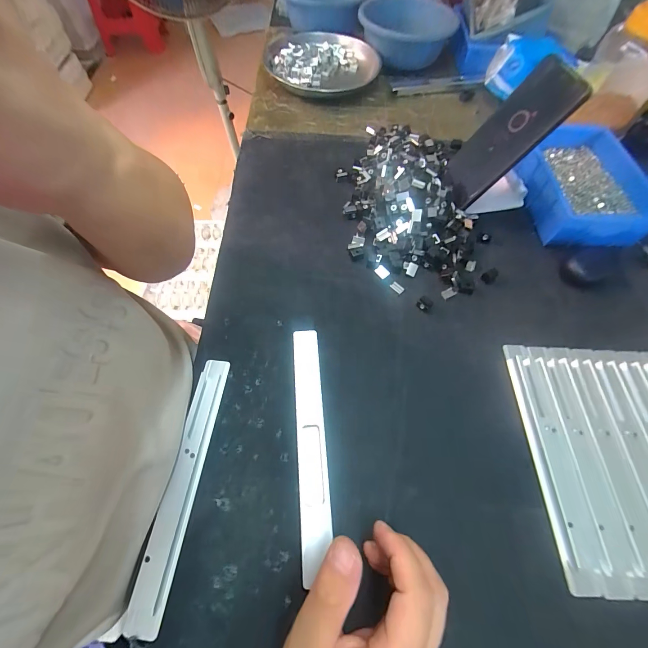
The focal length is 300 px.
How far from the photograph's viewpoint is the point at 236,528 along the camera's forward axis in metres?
0.259

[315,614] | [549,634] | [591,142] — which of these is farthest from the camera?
[591,142]

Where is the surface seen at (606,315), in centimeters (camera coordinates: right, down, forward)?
(33.8, -1.0, 36.0)

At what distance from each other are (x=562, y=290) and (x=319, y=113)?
19.93 inches

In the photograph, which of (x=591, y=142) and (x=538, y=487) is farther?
(x=591, y=142)

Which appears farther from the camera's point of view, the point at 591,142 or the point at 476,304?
the point at 591,142

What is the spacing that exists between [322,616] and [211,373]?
0.222 metres

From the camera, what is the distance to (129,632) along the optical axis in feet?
0.733

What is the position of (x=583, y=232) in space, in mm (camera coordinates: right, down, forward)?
(338, -118, 391)

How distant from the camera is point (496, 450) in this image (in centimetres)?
29.3

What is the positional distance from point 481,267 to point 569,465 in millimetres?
239

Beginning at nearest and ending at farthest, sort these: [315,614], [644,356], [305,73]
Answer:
[315,614] → [644,356] → [305,73]

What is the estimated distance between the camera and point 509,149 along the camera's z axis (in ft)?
1.203

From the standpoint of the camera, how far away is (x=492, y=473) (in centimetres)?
28.4

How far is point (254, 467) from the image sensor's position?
281mm

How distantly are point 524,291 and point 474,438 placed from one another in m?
0.204

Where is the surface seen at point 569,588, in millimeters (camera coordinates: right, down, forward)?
(199, 215, 244)

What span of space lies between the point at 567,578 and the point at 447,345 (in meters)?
0.216

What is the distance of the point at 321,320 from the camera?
0.353 meters

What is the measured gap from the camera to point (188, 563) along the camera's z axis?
247 millimetres

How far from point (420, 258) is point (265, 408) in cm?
26.2

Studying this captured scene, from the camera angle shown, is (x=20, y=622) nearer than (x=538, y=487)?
Yes

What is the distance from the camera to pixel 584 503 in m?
0.262
